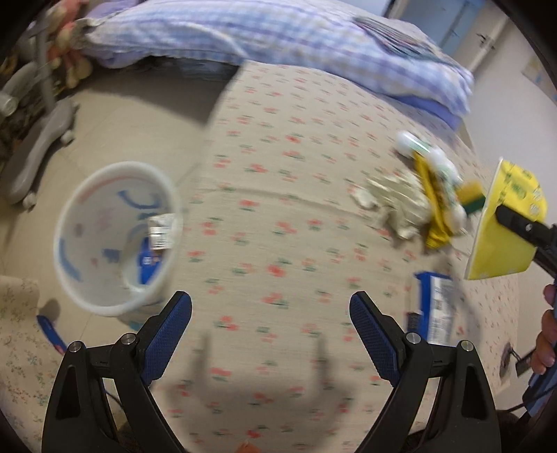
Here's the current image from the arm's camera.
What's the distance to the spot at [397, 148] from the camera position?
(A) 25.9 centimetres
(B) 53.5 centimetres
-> A
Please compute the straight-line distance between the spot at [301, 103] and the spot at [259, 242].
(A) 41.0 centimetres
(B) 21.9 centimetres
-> B
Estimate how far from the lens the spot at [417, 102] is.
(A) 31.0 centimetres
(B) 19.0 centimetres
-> A
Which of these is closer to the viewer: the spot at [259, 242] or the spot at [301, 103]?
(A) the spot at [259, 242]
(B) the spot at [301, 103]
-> A
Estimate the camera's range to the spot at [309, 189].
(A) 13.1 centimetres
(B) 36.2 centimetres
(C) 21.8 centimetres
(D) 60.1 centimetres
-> C
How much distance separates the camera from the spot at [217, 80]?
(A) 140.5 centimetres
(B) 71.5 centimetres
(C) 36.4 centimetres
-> B
